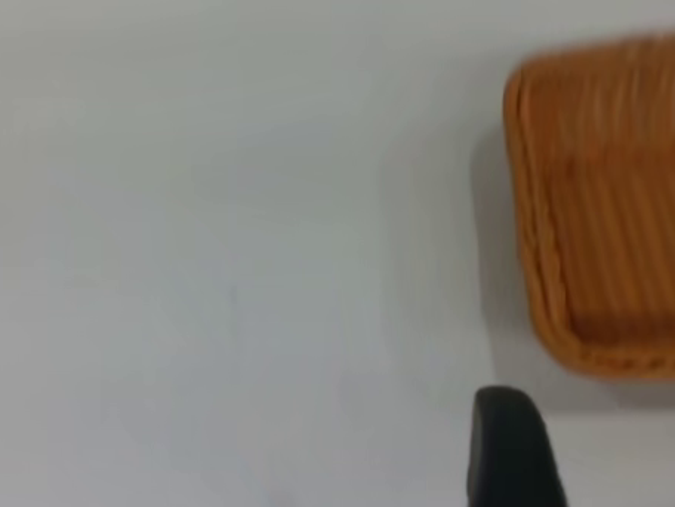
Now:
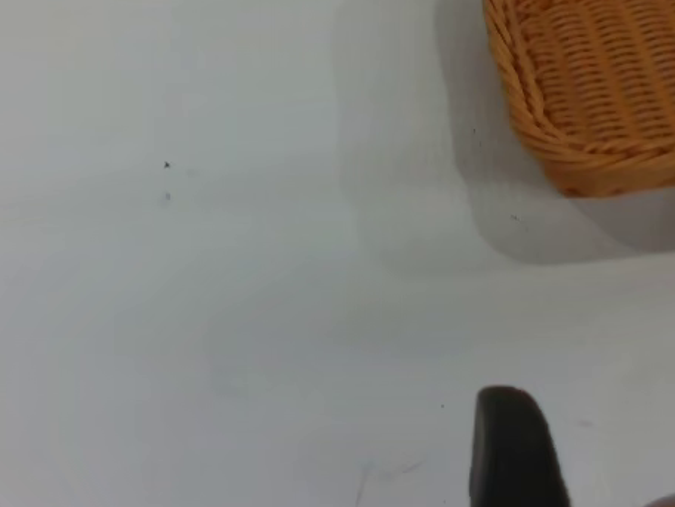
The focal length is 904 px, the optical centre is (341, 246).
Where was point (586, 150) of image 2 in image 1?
[592, 358]
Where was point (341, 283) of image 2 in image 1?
[378, 418]
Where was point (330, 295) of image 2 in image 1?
[369, 428]
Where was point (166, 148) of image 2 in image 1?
[232, 279]
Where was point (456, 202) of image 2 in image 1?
[480, 348]
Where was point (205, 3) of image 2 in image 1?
[269, 139]
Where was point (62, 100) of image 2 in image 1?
[144, 226]
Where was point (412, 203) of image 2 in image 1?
[442, 347]
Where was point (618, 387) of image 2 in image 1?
out of view
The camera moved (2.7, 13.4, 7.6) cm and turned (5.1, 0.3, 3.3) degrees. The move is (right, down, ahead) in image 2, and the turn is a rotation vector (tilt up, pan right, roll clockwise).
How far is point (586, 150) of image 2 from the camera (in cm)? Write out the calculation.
Same point in image 1: (592, 358)
Lens distortion: small
Corrected for the turn = (592, 358) rotated by (-5.1, -0.3, -3.3) degrees = (599, 426)
Disparity in y = 426 - 150 = 276 px
Pixels from centre = 426 - 246 = 180 px
Depth = (focal length * move down - pixels from centre * move ahead) / disparity = (904 * 13.4 - 180 * 7.6) / 276 = (12113.6 - 1368) / 276 = 10745.6 / 276 = 38.9 cm
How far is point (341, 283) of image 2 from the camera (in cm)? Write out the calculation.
Same point in image 1: (378, 418)
Lens distortion: small
Corrected for the turn = (378, 418) rotated by (-5.1, -0.3, -3.3) degrees = (386, 501)
Disparity in y = 501 - 283 = 218 px
Pixels from centre = 501 - 246 = 255 px
Depth = (focal length * move down - pixels from centre * move ahead) / disparity = (904 * 13.4 - 255 * 7.6) / 218 = (12113.6 - 1938) / 218 = 10175.6 / 218 = 46.7 cm
